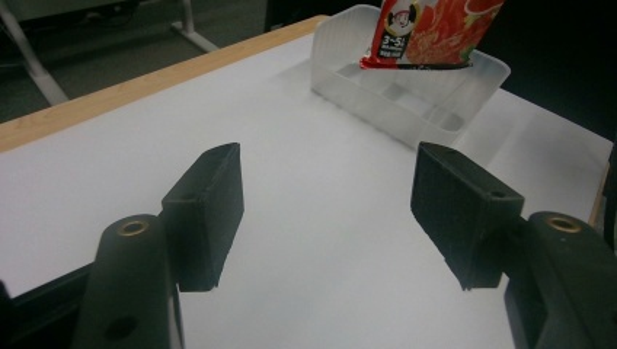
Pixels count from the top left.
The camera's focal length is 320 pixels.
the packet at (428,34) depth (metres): 0.365
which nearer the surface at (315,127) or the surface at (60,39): surface at (315,127)
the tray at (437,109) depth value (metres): 0.470
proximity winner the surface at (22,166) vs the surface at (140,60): surface at (22,166)
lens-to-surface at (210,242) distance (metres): 0.077
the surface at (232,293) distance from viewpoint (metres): 0.263
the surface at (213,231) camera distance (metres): 0.080
